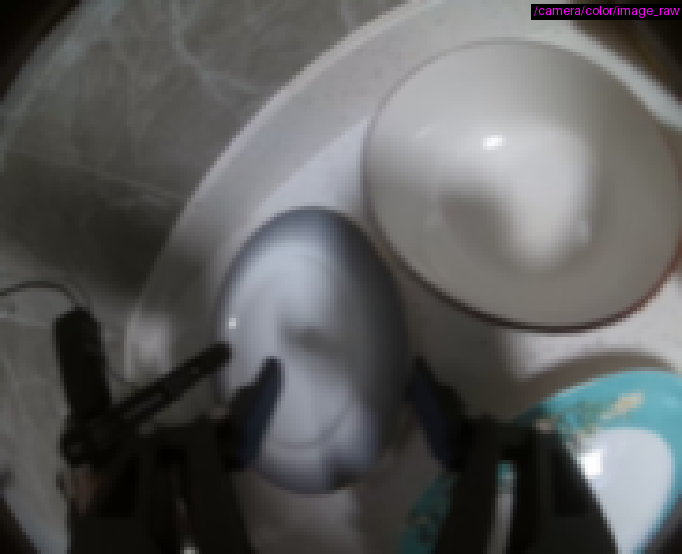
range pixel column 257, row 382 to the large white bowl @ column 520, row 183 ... 14 cm.
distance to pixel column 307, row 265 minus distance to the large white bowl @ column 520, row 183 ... 7 cm.
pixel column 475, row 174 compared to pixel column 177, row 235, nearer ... Pixel column 475, row 174.
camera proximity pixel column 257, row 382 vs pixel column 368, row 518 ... Pixel column 257, row 382.
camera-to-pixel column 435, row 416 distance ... 8 cm.
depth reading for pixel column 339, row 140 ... 16 cm.
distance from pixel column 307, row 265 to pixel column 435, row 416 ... 11 cm.
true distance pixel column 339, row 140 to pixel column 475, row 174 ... 10 cm.
